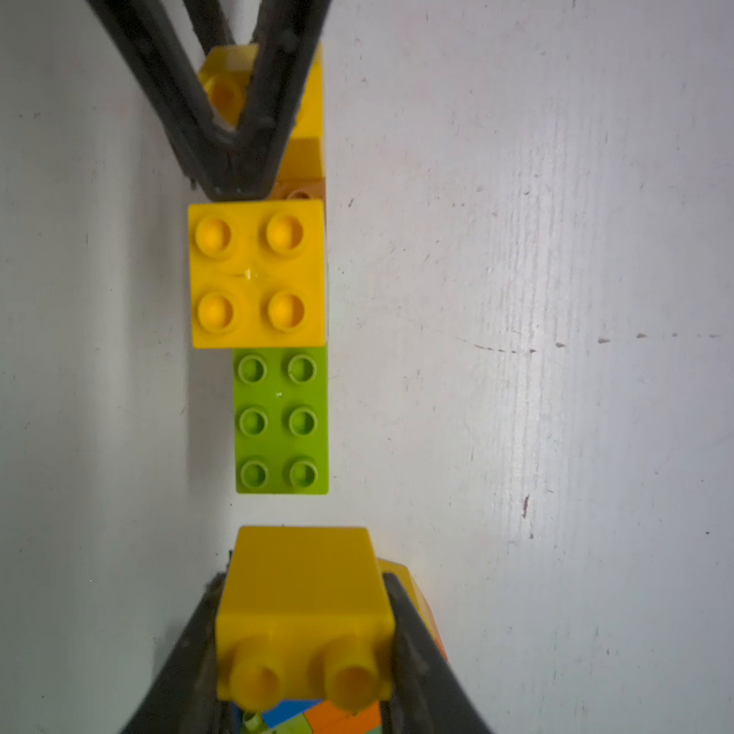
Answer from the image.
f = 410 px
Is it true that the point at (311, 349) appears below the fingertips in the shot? Nope.
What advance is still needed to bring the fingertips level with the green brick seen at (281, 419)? 0.030m more.
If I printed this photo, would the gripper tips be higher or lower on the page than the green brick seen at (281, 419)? In the photo, the gripper tips appear lower than the green brick seen at (281, 419).
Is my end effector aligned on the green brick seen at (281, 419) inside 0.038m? Yep.
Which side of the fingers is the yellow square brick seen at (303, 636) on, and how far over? 0.001m to the left or so.
